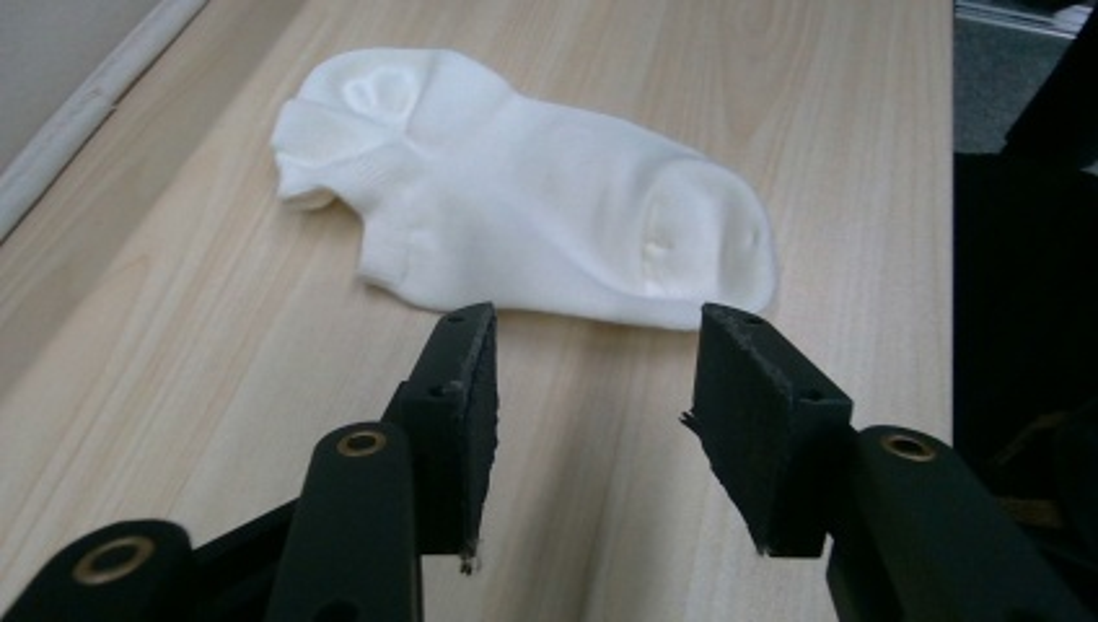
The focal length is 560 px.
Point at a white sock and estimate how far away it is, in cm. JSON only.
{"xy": [534, 206], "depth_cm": 17.7}
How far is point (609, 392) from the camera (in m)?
0.154
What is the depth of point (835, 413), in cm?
7.1
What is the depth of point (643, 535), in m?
0.140
